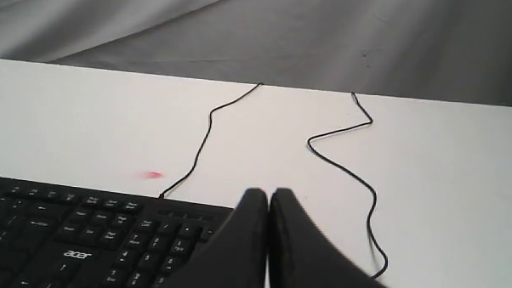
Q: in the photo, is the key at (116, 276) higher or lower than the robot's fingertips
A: lower
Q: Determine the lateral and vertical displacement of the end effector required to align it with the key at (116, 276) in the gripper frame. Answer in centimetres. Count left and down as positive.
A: (11, 15)
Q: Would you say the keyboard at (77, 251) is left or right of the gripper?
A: left
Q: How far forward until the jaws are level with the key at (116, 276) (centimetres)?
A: 16
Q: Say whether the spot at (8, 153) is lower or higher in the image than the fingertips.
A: higher
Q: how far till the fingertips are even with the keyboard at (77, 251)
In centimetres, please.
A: 19
